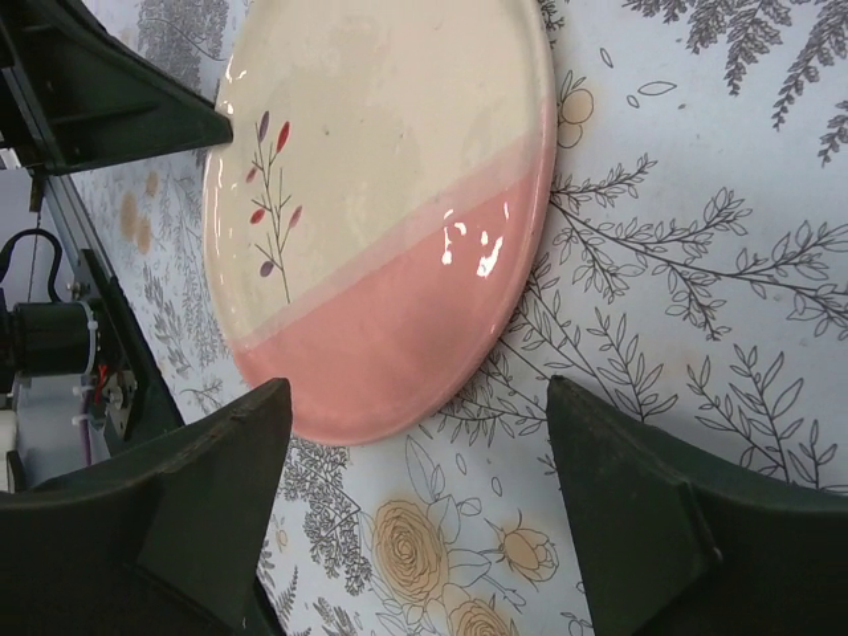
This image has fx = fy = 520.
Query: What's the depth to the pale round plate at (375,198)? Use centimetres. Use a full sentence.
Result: The z-distance from the camera to the pale round plate at (375,198) is 19.3 centimeters.
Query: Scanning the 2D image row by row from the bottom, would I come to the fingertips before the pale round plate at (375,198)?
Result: Yes.
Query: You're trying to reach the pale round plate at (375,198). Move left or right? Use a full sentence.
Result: For alignment with the pale round plate at (375,198), the direction of travel is left.
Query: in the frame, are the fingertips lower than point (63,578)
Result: No.
